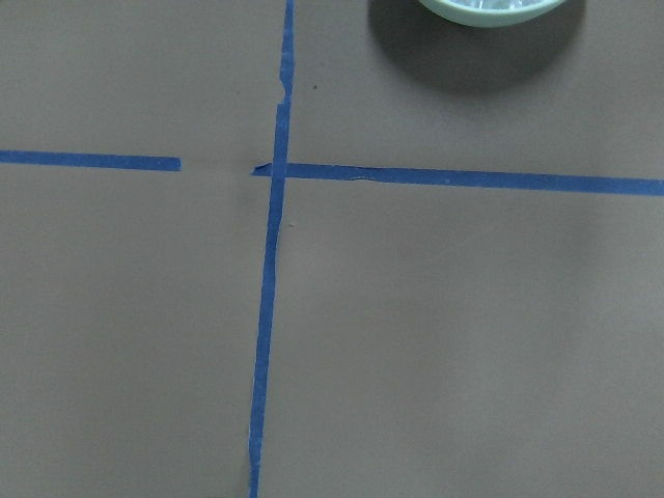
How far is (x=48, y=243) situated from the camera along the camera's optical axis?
0.356 m

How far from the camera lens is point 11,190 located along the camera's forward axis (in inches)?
14.22

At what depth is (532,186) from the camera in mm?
304

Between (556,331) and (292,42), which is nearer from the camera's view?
(556,331)

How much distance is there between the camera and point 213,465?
33.4cm

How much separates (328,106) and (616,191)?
19.1 centimetres

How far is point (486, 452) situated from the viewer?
0.306 metres

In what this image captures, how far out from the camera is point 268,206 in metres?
0.331

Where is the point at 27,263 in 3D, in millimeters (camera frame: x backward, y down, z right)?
(-358, 12, -229)

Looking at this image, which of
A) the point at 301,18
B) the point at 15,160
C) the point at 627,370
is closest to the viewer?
the point at 627,370

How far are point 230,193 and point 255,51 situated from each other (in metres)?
0.100

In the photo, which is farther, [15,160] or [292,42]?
[15,160]

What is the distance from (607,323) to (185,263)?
28.0cm

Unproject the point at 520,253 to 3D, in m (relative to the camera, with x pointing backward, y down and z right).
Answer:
(-0.305, 0.004, 0.119)

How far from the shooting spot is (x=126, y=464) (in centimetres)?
34.4

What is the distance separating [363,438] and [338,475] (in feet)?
0.101

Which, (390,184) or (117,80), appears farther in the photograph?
(117,80)

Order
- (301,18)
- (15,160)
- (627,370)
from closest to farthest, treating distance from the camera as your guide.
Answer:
(627,370) < (301,18) < (15,160)

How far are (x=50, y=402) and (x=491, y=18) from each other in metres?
0.394

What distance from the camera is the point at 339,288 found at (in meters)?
0.322

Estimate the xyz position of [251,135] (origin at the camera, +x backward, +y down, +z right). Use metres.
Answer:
(-0.333, -0.078, -0.057)

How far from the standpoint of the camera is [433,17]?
1.035ft

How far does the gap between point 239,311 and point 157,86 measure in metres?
0.172
